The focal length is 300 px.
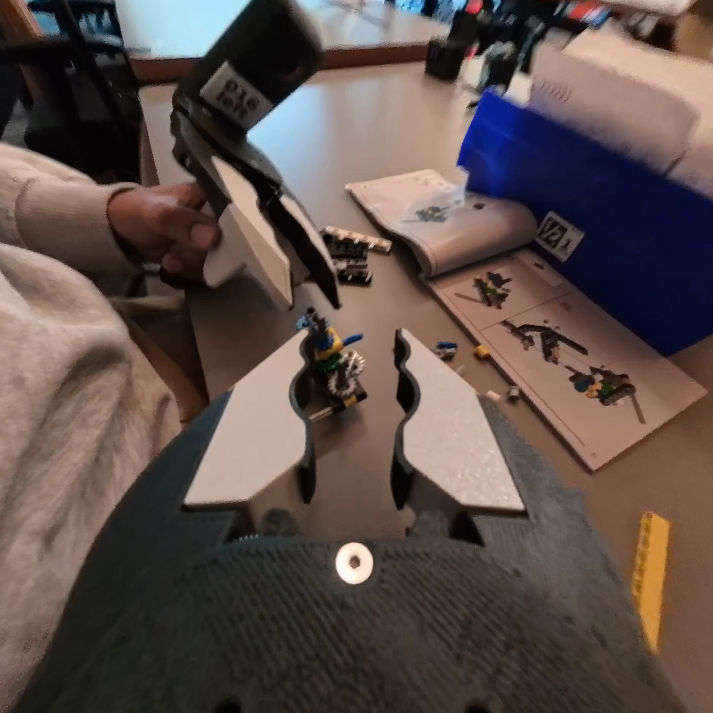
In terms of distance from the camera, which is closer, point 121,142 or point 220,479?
point 220,479

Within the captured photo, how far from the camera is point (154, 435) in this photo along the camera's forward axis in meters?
0.180

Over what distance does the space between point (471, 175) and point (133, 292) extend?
378 millimetres

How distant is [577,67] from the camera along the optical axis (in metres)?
0.213

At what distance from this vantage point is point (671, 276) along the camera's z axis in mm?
212

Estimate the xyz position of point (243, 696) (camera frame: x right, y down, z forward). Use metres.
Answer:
(-0.014, 0.043, 0.038)

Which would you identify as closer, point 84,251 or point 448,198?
point 84,251

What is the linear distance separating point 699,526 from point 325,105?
679mm

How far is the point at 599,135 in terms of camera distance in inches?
8.73

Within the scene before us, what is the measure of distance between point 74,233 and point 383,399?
0.823ft

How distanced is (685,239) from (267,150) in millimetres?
454

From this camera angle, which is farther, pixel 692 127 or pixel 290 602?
pixel 692 127

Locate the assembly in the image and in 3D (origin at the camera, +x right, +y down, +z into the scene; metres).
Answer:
[338, 367], at (-0.011, 0.006, 0.183)

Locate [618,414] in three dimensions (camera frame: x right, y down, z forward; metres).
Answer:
(0.181, 0.040, 0.207)

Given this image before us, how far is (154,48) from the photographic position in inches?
21.55

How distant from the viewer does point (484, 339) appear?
240mm

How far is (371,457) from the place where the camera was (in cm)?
18.8

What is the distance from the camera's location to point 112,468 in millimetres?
149
